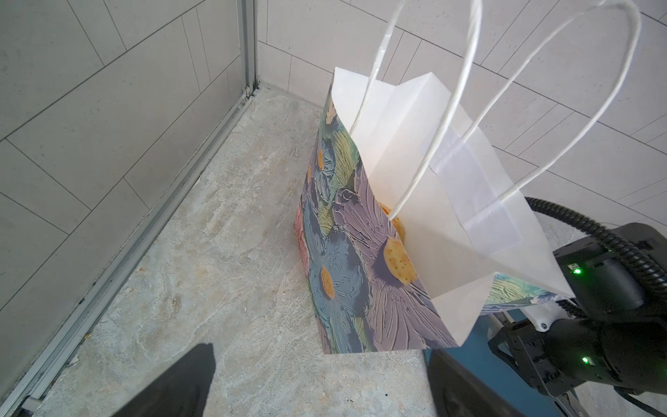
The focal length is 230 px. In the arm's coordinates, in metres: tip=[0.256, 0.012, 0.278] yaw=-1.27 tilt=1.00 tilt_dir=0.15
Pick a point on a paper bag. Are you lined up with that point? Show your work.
Paper bag: at (392, 300)
Going straight down, the gripper lands at: (274, 361)
Error right in the image ≈ 0.059 m
Error up in the image ≈ 0.030 m
Image right, in the arm's axes = (cos(yaw), sin(yaw)) = (cos(-1.27), sin(-1.27)) = (0.296, -0.955)
Image up, in the arm's axes = (-sin(yaw), cos(yaw)) = (0.955, 0.296)
Move = error right × image right + error up × image up = 0.059 × (0.296, -0.955) + 0.030 × (0.955, 0.296) = (0.046, -0.047) m
New position = tip + move = (0.256, 0.012) + (0.046, -0.047) = (0.302, -0.035) m
Distance to move = √(0.046² + (-0.047)²) = 0.066 m
Lined up (within 0.02 m)? 0.066 ≥ 0.02, so no
